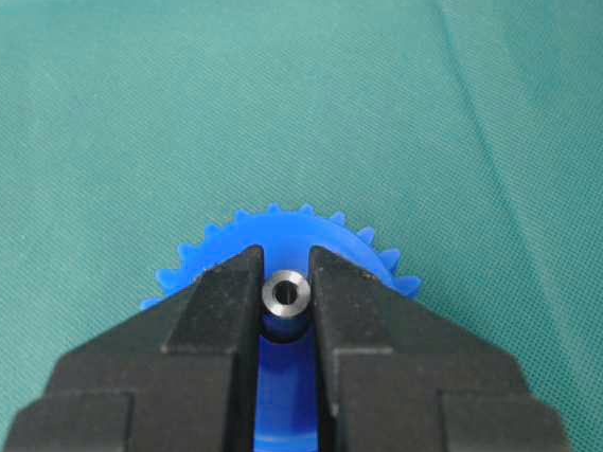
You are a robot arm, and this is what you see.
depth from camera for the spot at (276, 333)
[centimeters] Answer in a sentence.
The depth is 14.7 cm.
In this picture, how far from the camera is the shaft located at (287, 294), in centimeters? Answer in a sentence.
It's roughly 14.4 cm from the lens.
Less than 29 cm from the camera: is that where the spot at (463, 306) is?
yes
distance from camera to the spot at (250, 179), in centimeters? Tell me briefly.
Roughly 23.7 cm.
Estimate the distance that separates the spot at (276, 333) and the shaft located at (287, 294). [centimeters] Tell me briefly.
About 1.0 cm apart.
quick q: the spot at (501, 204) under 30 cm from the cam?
yes
